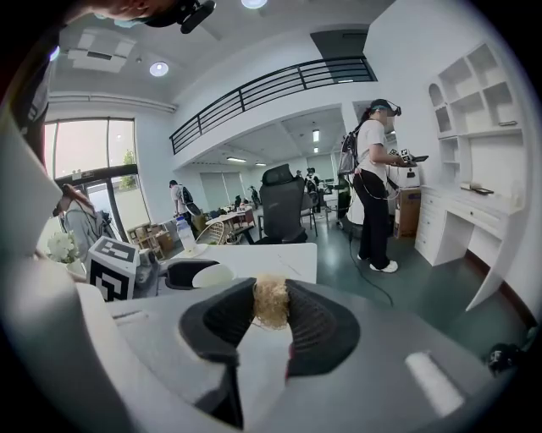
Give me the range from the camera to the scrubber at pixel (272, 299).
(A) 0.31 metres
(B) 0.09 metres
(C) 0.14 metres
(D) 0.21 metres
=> B
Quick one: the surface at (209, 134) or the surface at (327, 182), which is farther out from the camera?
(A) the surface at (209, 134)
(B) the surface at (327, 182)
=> B
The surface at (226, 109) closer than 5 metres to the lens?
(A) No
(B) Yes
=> B
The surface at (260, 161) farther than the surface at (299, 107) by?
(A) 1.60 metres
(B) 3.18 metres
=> B
